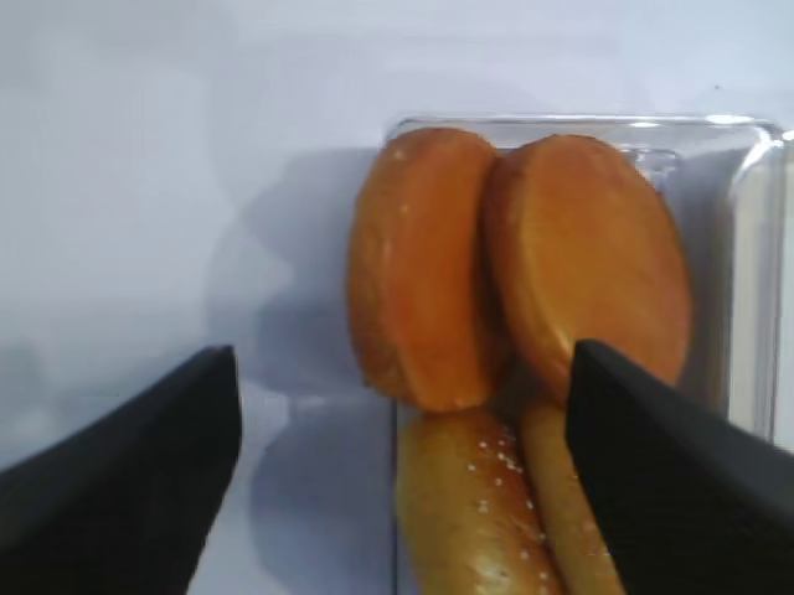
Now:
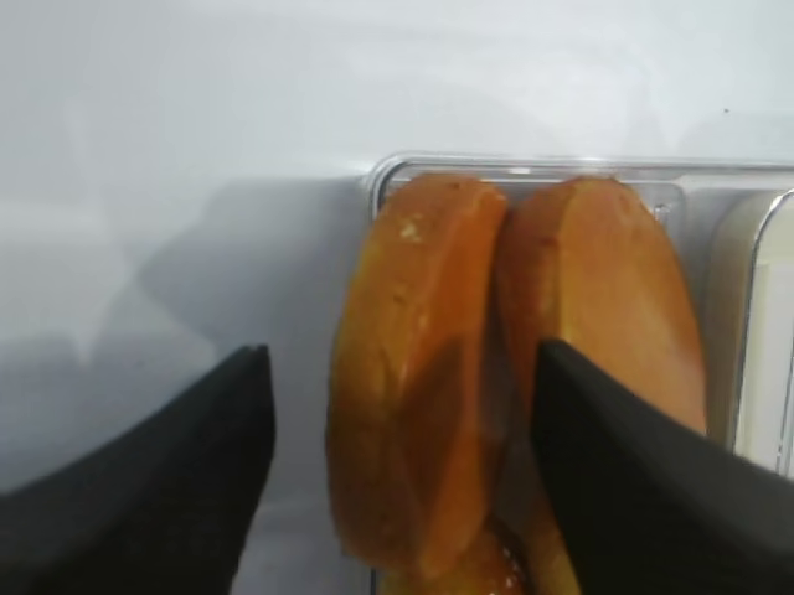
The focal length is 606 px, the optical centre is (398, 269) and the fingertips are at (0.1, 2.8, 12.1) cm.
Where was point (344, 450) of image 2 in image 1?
[353, 297]
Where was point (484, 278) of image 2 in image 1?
[472, 203]
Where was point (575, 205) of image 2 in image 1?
[545, 150]
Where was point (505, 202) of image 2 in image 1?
[493, 152]
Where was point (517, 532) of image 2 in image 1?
[513, 413]
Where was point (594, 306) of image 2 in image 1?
[559, 223]
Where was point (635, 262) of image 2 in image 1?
[612, 200]
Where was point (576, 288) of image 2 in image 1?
[539, 207]
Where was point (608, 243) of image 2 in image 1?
[578, 181]
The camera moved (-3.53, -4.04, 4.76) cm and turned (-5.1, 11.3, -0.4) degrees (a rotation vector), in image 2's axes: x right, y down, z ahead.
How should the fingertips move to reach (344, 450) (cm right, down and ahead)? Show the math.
In image 1: (353, 297)
Lens distortion: small
Corrected for the turn = (353, 297) rotated by (5.1, -11.3, 0.4) degrees = (229, 242)
Shift in y = 242 - 450 = -208 px
Pixels from centre = 242 - 269 = -27 px
Depth = (focal length * move down - pixels from centre * move ahead) / shift = (606 * (-4.04) - (-27) * 4.76) / (-208) = (-2448.24 - (-128.52)) / (-208) = -2319.72 / (-208) = 11.2 cm
Right of the camera = (x - centre x) * depth / focal length = (344 - 398) * 11.2 / 606 = -1.0 cm
Down from the camera = (y - centre y) * depth / focal length = (450 - 269) * 11.2 / 606 = 3.3 cm
From the fingertips = (right, down, depth) - fingertips = (-1.0, 3.3, 11.2) - (0.1, 2.8, 12.1) = (-1.1, 0.5, -0.9) cm
Would the fingertips close on that exact spot? yes
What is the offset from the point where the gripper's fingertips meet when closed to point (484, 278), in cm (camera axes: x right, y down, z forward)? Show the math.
In image 1: (472, 203)
Lens distortion: small
Corrected for the turn = (472, 203) rotated by (5.1, -11.3, 0.4) degrees = (353, 148)
Shift in x = 353 - 484 = -131 px
Pixels from centre = 353 - 398 = -45 px
Depth = (focal length * move right - pixels from centre * move ahead) / shift = (606 * (-3.53) - (-45) * 4.76) / (-131) = (-2139.18 - (-214.2)) / (-131) = -1924.98 / (-131) = 14.7 cm
Right of the camera = (x - centre x) * depth / focal length = (484 - 398) * 14.7 / 606 = 2.1 cm
Down from the camera = (y - centre y) * depth / focal length = (278 - 269) * 14.7 / 606 = 0.2 cm
From the fingertips = (right, down, depth) - fingertips = (2.1, 0.2, 14.7) - (0.1, 2.8, 12.1) = (2.0, -2.6, 2.6) cm
Would the fingertips close on that exact spot? no
